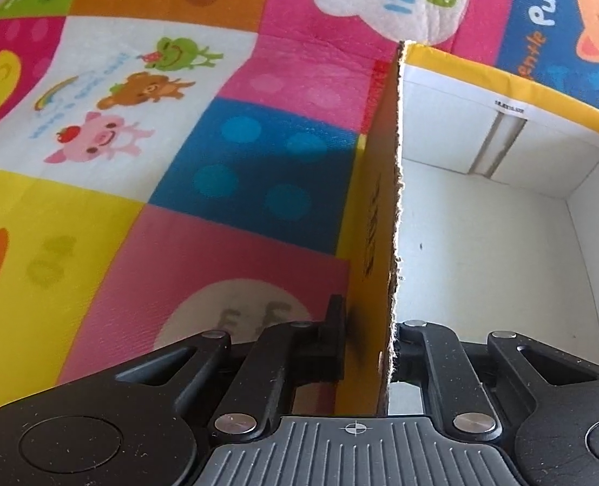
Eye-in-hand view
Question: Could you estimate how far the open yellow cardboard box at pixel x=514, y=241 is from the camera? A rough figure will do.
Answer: 0.20 m.

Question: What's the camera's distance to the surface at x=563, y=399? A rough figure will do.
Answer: 0.06 m.

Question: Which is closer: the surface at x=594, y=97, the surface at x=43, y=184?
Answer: The surface at x=43, y=184.

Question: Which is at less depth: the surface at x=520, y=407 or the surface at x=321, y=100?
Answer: The surface at x=520, y=407.

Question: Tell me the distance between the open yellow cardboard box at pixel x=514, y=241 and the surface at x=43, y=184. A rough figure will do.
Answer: 0.27 m.

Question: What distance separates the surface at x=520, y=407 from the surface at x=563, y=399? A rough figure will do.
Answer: 0.01 m.

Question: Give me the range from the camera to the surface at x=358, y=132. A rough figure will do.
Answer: 0.25 m.

